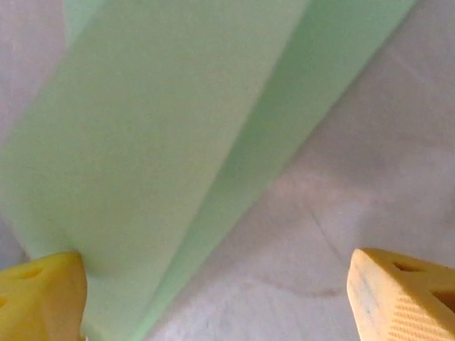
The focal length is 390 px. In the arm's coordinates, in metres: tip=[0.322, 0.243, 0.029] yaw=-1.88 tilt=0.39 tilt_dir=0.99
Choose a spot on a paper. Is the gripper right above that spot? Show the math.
Paper: at (105, 170)
Going straight down, the gripper lands at: (238, 232)
Gap right in the image ≈ -0.037 m
Gap up in the image ≈ 0.015 m
Image right, in the arm's axes = (cos(yaw), sin(yaw)) = (cos(-1.88), sin(-1.88)) = (-0.304, -0.953)
Image up, in the arm's axes = (-sin(yaw), cos(yaw)) = (0.953, -0.304)
Move = gap right × image right + gap up × image up = -0.037 × (-0.304, -0.953) + 0.015 × (0.953, -0.304) = (0.026, 0.031) m
New position = tip + move = (0.322, 0.243) + (0.026, 0.031) = (0.348, 0.274) m
Distance to move = √(0.026² + 0.031²) = 0.040 m
Lined up (within 0.02 m)? 0.040 ≥ 0.02, so no
